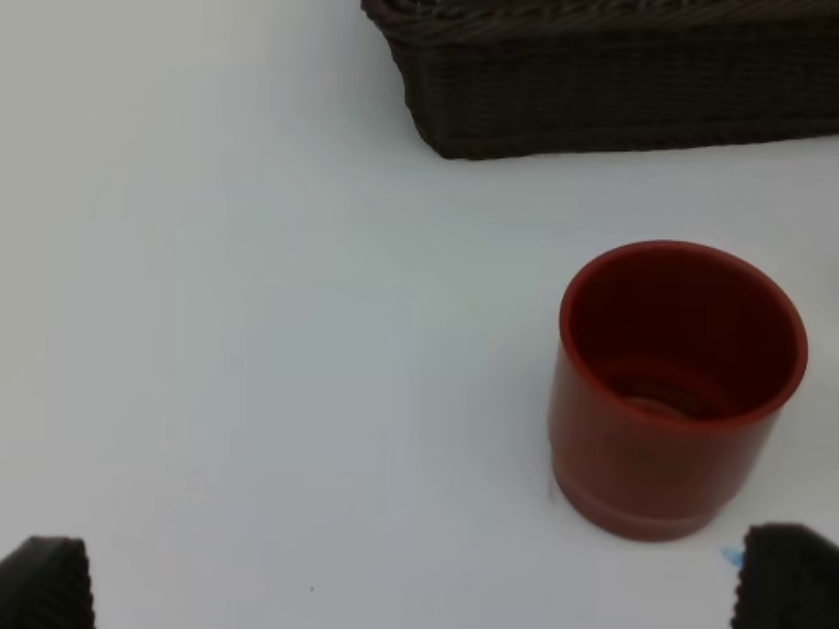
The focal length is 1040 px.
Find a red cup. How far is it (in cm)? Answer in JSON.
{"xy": [679, 379], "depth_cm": 44.2}
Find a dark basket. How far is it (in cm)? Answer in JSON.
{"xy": [636, 28], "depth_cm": 47.9}
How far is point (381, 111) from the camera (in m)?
0.59
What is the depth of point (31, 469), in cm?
43.3
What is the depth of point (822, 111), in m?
0.56
